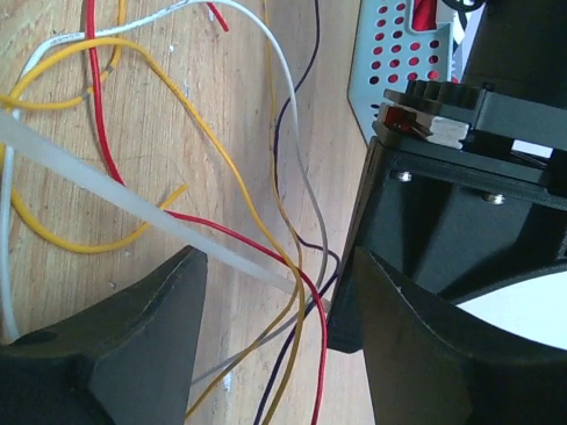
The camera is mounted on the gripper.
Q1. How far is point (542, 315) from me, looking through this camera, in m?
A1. 0.153

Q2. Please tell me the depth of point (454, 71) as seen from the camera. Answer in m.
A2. 0.351

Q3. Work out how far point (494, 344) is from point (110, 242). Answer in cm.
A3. 11.2

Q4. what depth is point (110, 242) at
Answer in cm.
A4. 14.2

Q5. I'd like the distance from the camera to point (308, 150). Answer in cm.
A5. 31.2

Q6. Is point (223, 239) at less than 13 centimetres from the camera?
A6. nope

